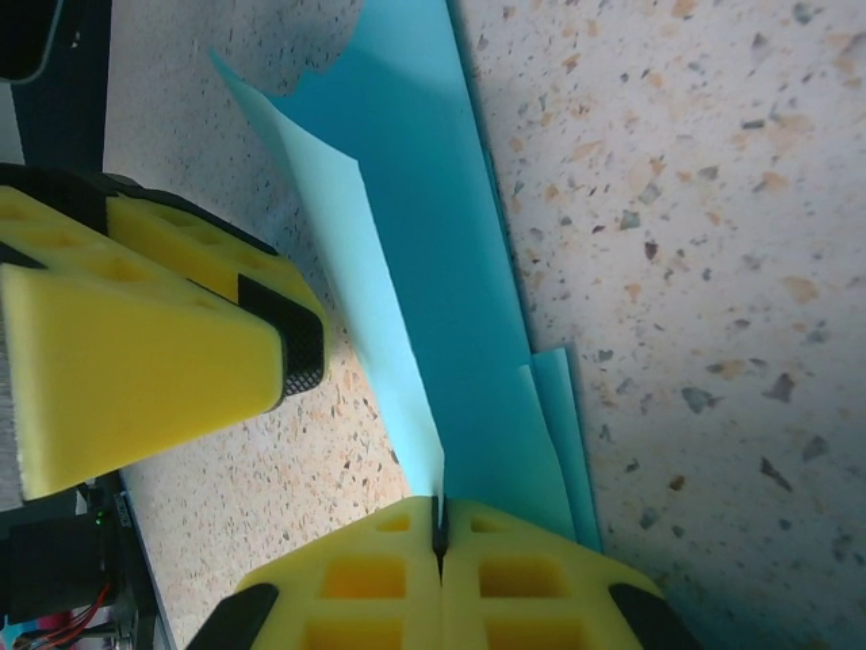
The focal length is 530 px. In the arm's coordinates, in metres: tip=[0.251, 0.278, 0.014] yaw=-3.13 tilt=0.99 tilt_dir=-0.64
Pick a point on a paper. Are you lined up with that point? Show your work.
Paper: at (413, 251)
Spot straight below the gripper: (482, 517)
Error right in the image ≈ -0.016 m
Error up in the image ≈ 0.053 m
Image right, in the arm's axes = (cos(yaw), sin(yaw)) = (cos(-3.13), sin(-3.13)) = (-1.000, -0.012)
Image up, in the arm's axes = (-sin(yaw), cos(yaw)) = (0.012, -1.000)
Move = error right * image right + error up * image up = -0.016 * (-1.000, -0.012) + 0.053 * (0.012, -1.000) = (0.017, -0.053) m
New position = tip + move = (0.251, 0.278) + (0.017, -0.053) = (0.268, 0.225) m
Distance to move = sqrt(0.017^2 + (-0.053)^2) = 0.056 m
Lined up (within 0.02 m)? 0.056 >= 0.02, so no
